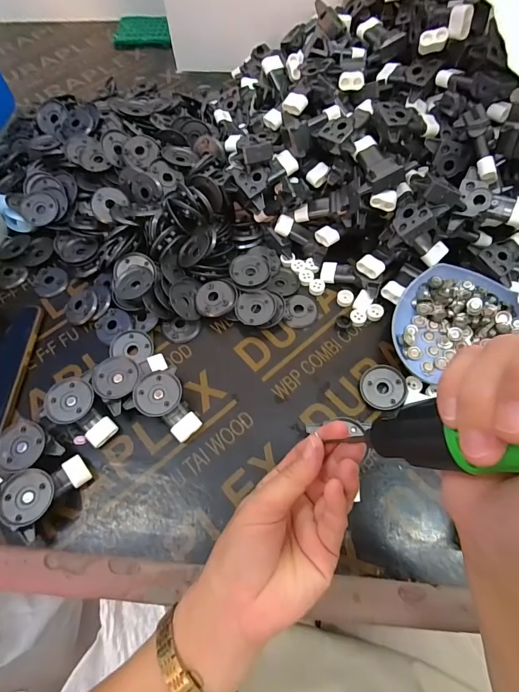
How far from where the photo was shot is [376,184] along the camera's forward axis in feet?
1.178

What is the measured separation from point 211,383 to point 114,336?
11.5cm

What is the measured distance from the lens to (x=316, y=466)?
0.752 feet

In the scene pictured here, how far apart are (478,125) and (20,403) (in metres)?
0.508

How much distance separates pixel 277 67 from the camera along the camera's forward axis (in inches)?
18.18

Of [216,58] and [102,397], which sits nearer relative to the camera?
[102,397]

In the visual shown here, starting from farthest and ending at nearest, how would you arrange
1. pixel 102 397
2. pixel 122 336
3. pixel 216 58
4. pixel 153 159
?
pixel 216 58, pixel 153 159, pixel 122 336, pixel 102 397

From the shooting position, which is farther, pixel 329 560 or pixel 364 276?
pixel 364 276

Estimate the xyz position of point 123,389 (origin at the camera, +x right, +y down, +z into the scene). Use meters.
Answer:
(-0.127, 0.040, 0.350)

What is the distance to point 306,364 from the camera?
383 mm

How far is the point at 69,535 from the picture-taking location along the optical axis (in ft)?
1.033

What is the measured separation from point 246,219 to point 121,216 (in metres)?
0.139

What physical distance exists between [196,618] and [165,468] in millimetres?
138

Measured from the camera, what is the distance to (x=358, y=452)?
0.217m

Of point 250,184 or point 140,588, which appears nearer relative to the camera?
point 140,588

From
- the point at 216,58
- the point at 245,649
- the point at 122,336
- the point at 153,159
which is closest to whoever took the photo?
the point at 245,649

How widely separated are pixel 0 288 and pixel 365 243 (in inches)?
16.77

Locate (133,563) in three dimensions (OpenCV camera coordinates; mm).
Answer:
(-100, 172, 297)

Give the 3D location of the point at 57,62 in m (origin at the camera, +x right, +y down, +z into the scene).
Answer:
(-0.360, -0.506, 0.671)

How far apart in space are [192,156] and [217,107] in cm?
13.6

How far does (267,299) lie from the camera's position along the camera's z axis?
15.75 inches

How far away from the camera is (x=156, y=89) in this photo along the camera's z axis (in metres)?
0.615

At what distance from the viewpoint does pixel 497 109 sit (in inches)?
13.82
